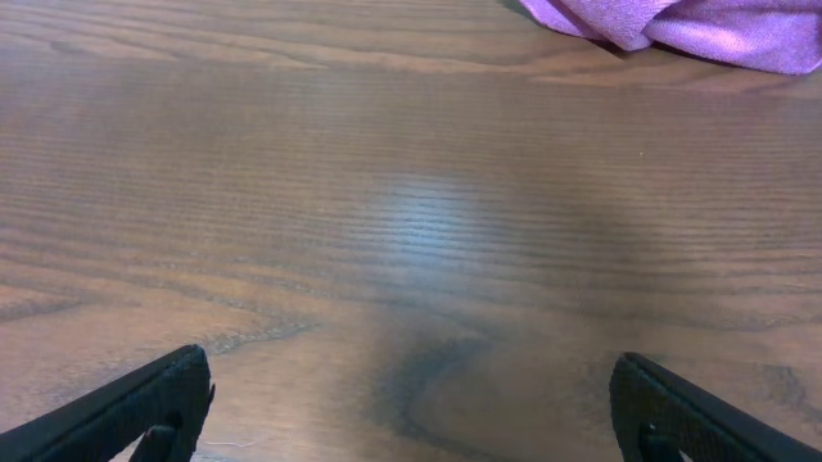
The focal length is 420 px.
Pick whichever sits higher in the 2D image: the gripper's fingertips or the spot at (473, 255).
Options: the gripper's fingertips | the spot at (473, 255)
the spot at (473, 255)
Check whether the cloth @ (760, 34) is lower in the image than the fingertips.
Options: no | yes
no
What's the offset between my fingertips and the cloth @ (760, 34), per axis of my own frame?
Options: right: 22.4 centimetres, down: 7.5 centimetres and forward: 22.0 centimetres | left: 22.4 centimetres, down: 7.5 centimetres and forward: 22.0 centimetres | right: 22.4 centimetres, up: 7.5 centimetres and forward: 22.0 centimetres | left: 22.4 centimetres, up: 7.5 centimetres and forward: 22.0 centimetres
right: 22.4 centimetres, up: 7.5 centimetres and forward: 22.0 centimetres
